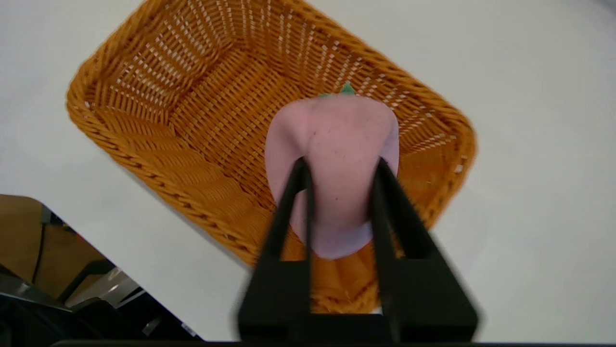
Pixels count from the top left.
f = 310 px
### Between point (18, 21) and point (163, 111), how far is it in mm? Reply in plain English.
Looks like 247 mm.

### Report the point-to-point distance between point (276, 98) and point (457, 34). In mm, please. Reply in plain English.
That's roughly 255 mm.

### How far does the camera sit from point (163, 111) in mm? Reply in plain English.
Somewhere near 347 mm.

### Judging from the image, how far is point (565, 25) from point (495, 67) in mm? Reply in plain English.
Around 118 mm.

### What's the distance from my viewpoint to point (540, 189) in mm? Reply in plain English.
That's 359 mm.

### Looking at this photo, what's the depth of point (565, 25) in mm? Reply in plain English.
Roughly 410 mm from the viewpoint.

